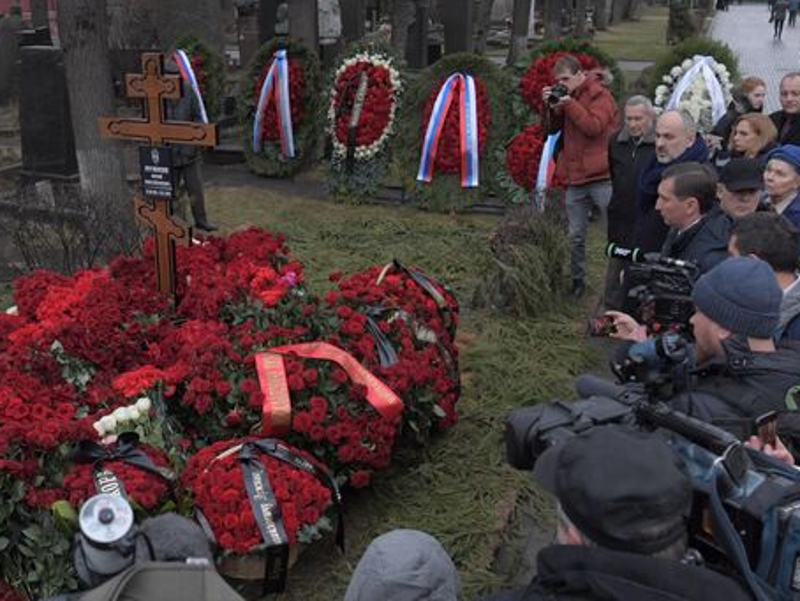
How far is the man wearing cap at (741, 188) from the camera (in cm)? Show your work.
Edges: (737, 157), (737, 219)
Physical span: about 27.6 cm
Span in the image = 219 - 157 = 62 px
Focal length: about 900 px
Distance = focal length * physical span / span in the image = 900 * 27.6 / 62 = 400.6 cm
